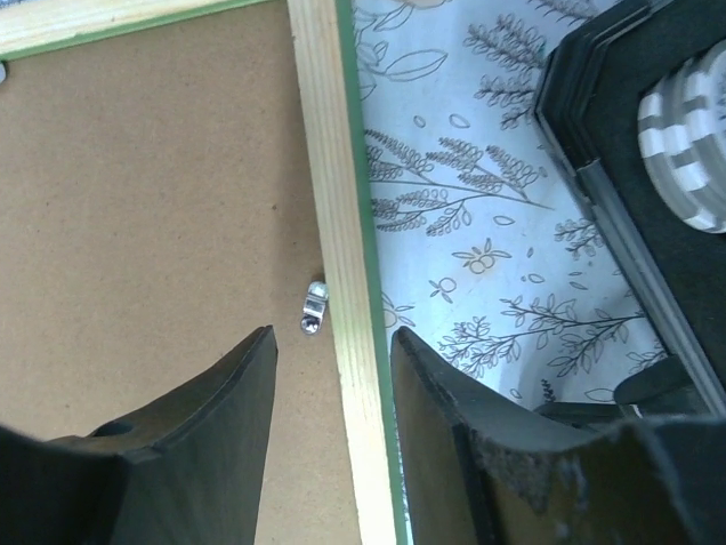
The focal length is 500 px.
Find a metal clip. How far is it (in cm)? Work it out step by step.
Pixel: (312, 309)
Edge pixels: (307, 334), (321, 279)
Apparent size = √((321 - 307)² + (334 - 279)²) = 57 px
Real size ≈ 2.3 cm
Distance = focal length · real size / apparent size = 500 · 2.3 / 57 = 20.2 cm
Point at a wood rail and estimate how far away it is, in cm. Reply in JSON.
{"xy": [330, 202], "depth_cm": 17.0}
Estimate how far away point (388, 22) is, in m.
0.163
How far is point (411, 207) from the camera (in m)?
0.178
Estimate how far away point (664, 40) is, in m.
0.103
